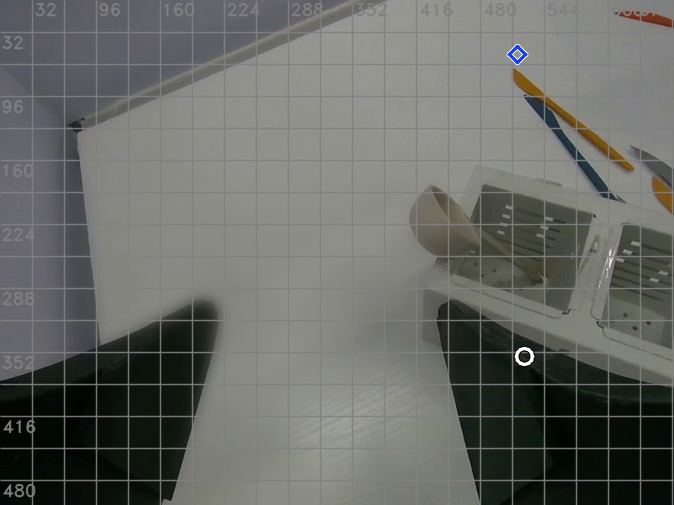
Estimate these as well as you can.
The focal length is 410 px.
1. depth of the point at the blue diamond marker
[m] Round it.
~0.51 metres
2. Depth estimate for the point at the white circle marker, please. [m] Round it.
~0.09 metres
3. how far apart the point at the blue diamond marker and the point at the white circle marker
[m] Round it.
~0.54 metres
